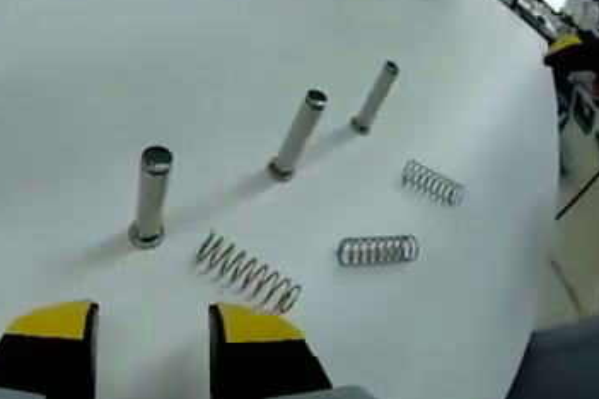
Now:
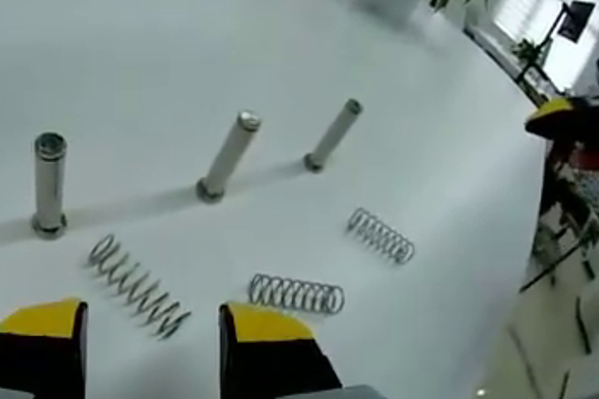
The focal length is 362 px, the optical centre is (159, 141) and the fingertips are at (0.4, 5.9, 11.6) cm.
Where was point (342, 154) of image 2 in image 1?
[384, 112]
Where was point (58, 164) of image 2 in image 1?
[166, 176]
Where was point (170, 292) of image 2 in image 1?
[278, 271]
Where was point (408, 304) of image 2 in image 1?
[467, 241]
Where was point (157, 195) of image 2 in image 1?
[235, 183]
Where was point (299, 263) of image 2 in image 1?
[372, 222]
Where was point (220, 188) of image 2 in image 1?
[291, 166]
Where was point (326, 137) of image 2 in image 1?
[369, 99]
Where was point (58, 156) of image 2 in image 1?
[166, 168]
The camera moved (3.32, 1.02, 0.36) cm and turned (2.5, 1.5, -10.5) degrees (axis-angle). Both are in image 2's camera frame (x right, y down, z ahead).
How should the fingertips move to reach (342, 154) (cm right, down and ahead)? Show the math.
Same point in image 1: (384, 112)
Lens distortion: too large to triangulate
Depth by eye: about 26.4 cm
Right of the camera: about 14.6 cm
Down from the camera: about 1.0 cm
Offset = (right, down, depth) - fingertips = (14.6, 1.0, 26.4) - (0.4, 5.9, 11.6) = (14.2, -4.9, 14.8) cm
Between the fingers? no
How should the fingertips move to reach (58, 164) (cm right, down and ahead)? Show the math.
Same point in image 1: (166, 176)
Lens distortion: small
Corrected for the turn = (166, 176) rotated by (-2.5, -1.5, 10.5) degrees = (149, 192)
Parallax in x = 149 - 58 = 91 px
Pixels from centre = 149 - 159 = -10 px
Depth = (focal length * move right - pixels from centre * move ahead) / parallax = (362 * 3.32 - (-10) * 0.36) / 91 = (1201.84 - (-3.6)) / 91 = 1205.44 / 91 = 13.2 cm
Right of the camera = (x - centre x) * depth / focal length = (58 - 159) * 13.2 / 362 = -3.7 cm
Down from the camera = (y - centre y) * depth / focal length = (164 - 141) * 13.2 / 362 = 0.8 cm
Offset = (right, down, depth) - fingertips = (-3.7, 0.8, 13.2) - (0.4, 5.9, 11.6) = (-4.1, -5.1, 1.6) cm
Between the fingers? no
